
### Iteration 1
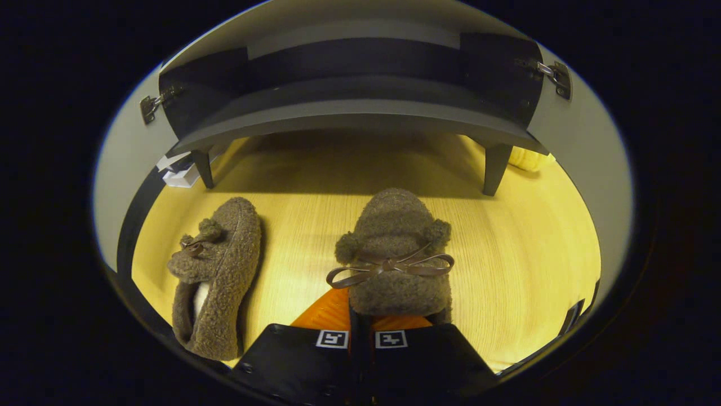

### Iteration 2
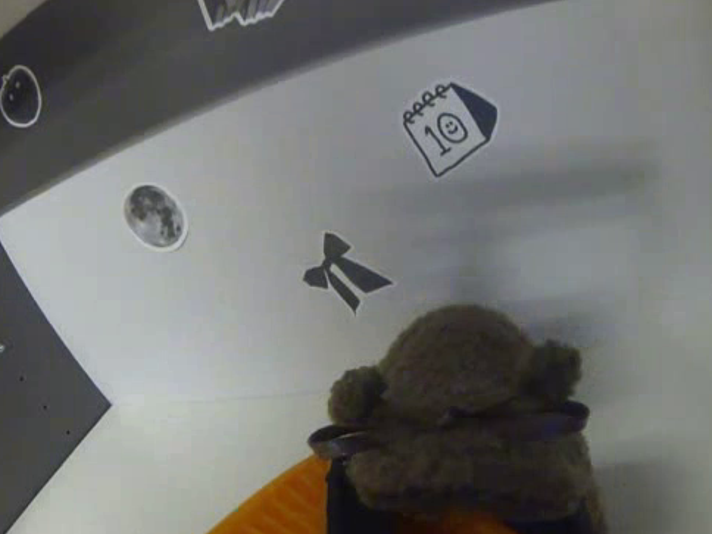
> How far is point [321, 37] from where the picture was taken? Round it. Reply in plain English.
I'd estimate 0.19 m.
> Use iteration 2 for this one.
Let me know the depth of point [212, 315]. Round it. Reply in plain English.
Depth: 0.28 m.
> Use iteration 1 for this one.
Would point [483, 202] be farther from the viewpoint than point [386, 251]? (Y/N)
Y
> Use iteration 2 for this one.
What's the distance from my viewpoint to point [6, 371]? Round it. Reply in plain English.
Its depth is about 0.26 m.
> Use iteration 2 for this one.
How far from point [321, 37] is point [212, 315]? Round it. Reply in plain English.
Looks like 0.19 m.
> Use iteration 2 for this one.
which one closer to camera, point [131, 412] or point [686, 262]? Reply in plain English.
Point [686, 262] is in front.
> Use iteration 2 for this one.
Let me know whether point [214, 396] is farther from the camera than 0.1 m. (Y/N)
Y
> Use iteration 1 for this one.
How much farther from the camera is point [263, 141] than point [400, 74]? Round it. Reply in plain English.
Point [263, 141] sits 0.08 m further back.
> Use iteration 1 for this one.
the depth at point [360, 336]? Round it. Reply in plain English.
Around 0.07 m.
